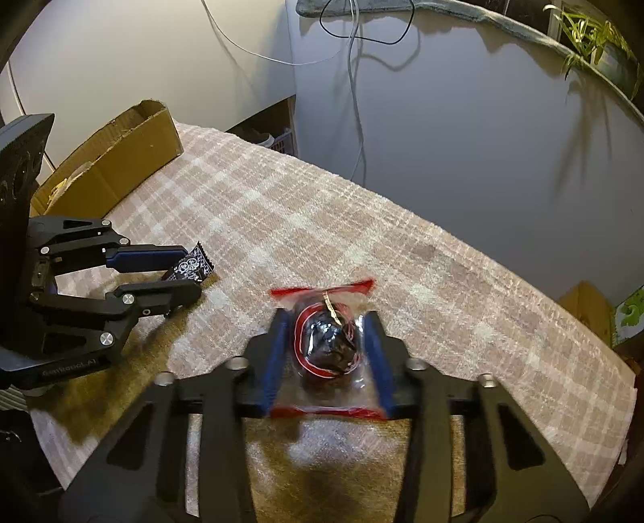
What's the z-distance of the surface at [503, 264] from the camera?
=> 53.7 centimeters
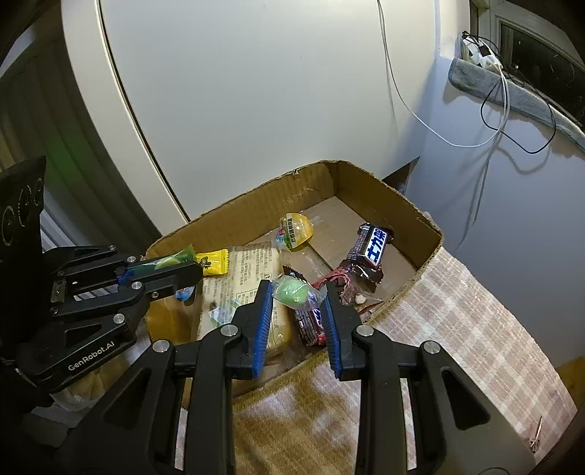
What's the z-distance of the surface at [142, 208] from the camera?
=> 21.5 centimeters
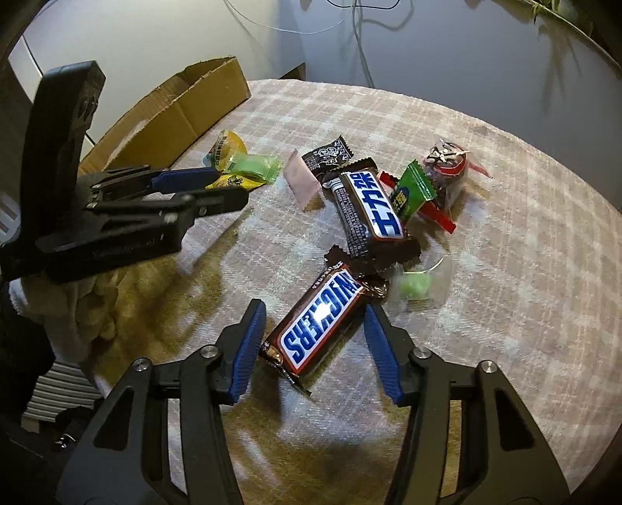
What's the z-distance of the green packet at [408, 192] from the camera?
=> 11.8 centimeters
